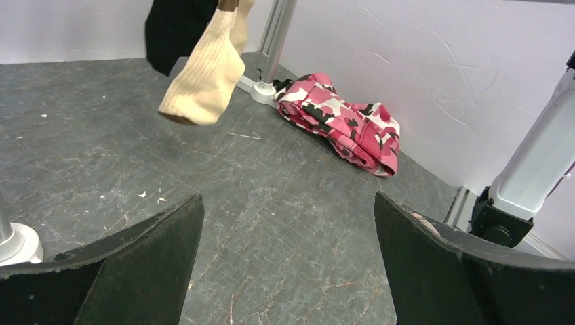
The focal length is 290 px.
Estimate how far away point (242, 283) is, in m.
0.351
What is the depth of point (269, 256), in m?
0.392
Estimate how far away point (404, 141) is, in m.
0.802
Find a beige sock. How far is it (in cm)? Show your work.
Position in the image: (196, 98)
Edges: (192, 53), (238, 79)
Apparent span = sqrt((238 - 192)^2 + (79 - 53)^2) = 53 px
Real span: about 5.9 cm
Distance = focal length * real span / apparent span = 290 * 5.9 / 53 = 32.3 cm
